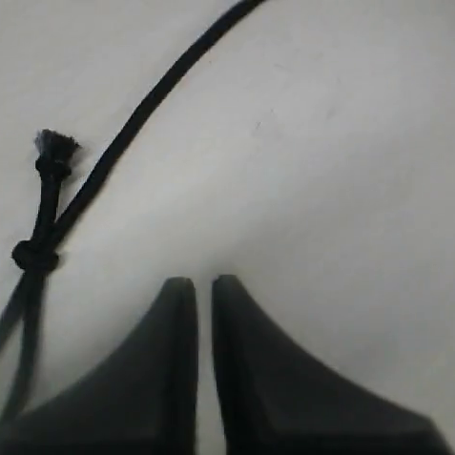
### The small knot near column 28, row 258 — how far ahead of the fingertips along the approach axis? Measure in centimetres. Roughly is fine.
10 centimetres.

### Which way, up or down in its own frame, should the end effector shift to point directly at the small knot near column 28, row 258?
Down.

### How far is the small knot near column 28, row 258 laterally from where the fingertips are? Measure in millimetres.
Left 82 millimetres.

